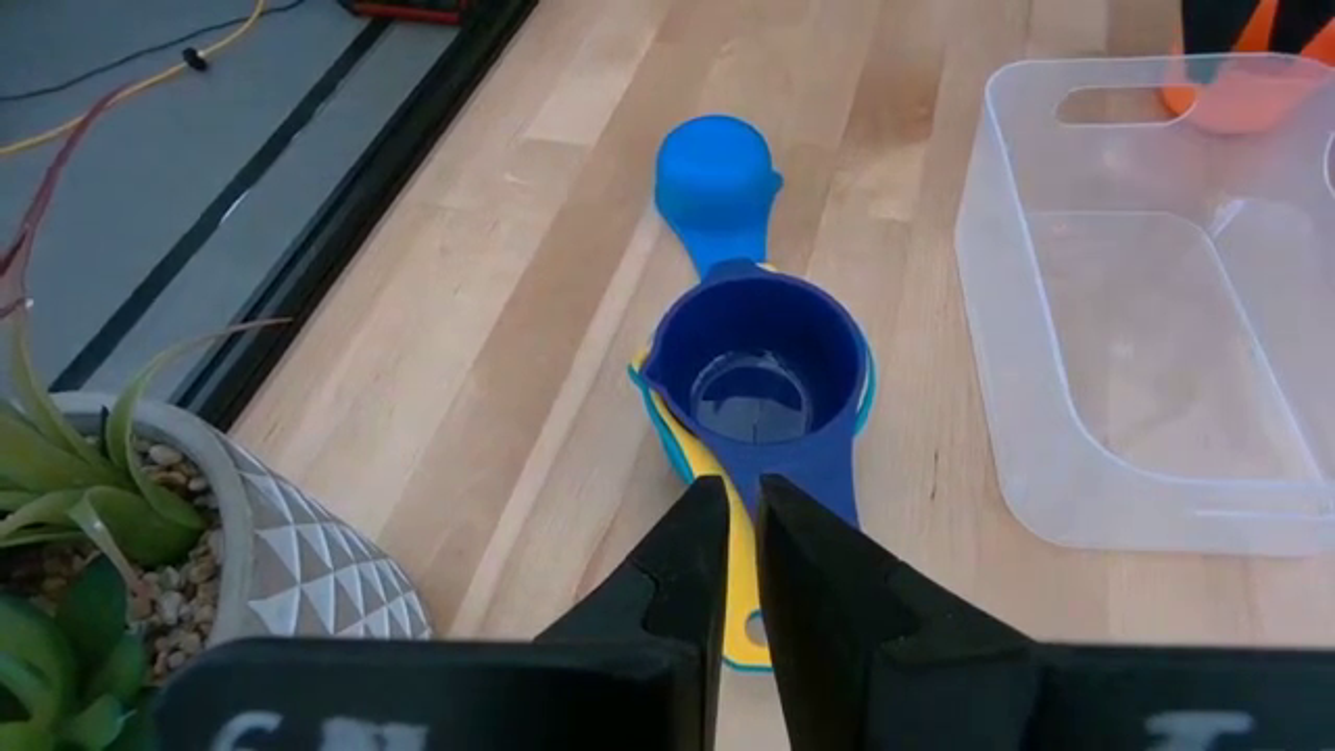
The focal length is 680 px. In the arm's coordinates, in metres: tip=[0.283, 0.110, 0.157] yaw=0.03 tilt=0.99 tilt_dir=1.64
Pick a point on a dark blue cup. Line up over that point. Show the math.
Dark blue cup: at (758, 376)
Going straight down, the gripper lands at: (734, 705)
Gap right in the image ≈ 0.017 m
Gap up in the image ≈ 0.122 m
Image right, in the arm's axes = (cos(yaw), sin(yaw)) = (cos(0.03), sin(0.03)) = (1.000, 0.030)
Image up, in the arm's axes = (-sin(yaw), cos(yaw)) = (-0.030, 1.000)
Move = gap right × image right + gap up × image up = 0.017 × (1.000, 0.030) + 0.122 × (-0.030, 1.000) = (0.013, 0.123) m
Target = tip + move = (0.283, 0.110) + (0.013, 0.123) = (0.296, 0.233) m
Distance to move = √(0.013² + 0.123²) = 0.124 m
Already lined up (within 0.02 m)? 0.124 ≥ 0.02, so no
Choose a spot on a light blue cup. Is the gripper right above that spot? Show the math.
Light blue cup: at (714, 170)
Going straight down, the gripper lands at: (734, 705)
Gap right in the image ≈ 0.003 m
Gap up in the image ≈ 0.243 m
Image right, in the arm's axes = (cos(yaw), sin(yaw)) = (cos(0.03), sin(0.03)) = (1.000, 0.030)
Image up, in the arm's axes = (-sin(yaw), cos(yaw)) = (-0.030, 1.000)
Move = gap right × image right + gap up × image up = 0.003 × (1.000, 0.030) + 0.243 × (-0.030, 1.000) = (-0.004, 0.243) m
Target = tip + move = (0.283, 0.110) + (-0.004, 0.243) = (0.279, 0.353) m
Distance to move = √((-0.004)² + 0.243²) = 0.243 m
Lined up (within 0.02 m)? 0.243 ≥ 0.02, so no
